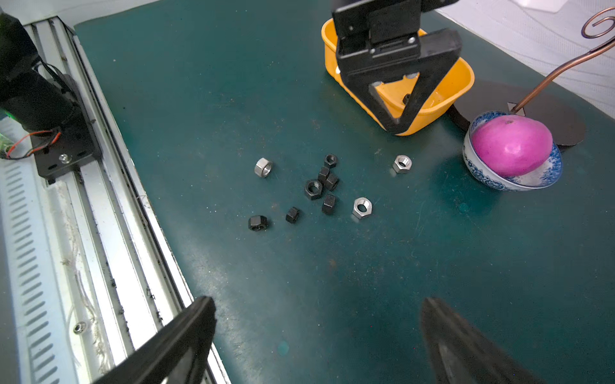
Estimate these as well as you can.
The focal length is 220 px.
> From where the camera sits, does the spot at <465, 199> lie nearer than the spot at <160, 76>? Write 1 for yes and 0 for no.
1
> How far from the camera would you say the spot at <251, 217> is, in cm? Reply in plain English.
The camera is 27.9 cm from the spot at <251, 217>.
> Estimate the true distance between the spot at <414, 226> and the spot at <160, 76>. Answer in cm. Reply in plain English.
That's roughly 49.8 cm.
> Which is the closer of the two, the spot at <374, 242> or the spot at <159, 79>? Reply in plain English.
The spot at <374, 242> is nearer the lens.
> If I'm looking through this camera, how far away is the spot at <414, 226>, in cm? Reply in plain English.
29.1 cm.
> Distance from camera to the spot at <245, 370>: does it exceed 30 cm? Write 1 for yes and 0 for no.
0
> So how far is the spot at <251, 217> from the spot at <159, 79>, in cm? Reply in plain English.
They're about 32.5 cm apart.
